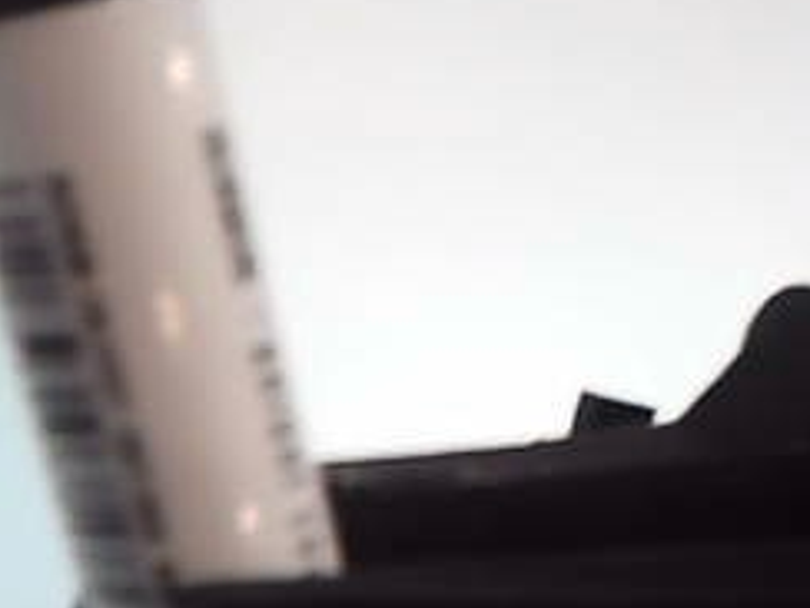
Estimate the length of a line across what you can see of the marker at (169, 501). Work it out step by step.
True span ≈ 1.3 cm
Edge pixels: (70, 531), (308, 459)
Apparent span = √((308 − 70)² + (531 − 459)²) = 249 px
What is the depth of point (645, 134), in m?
0.443
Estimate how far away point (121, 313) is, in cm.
7.1
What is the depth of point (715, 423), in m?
0.123
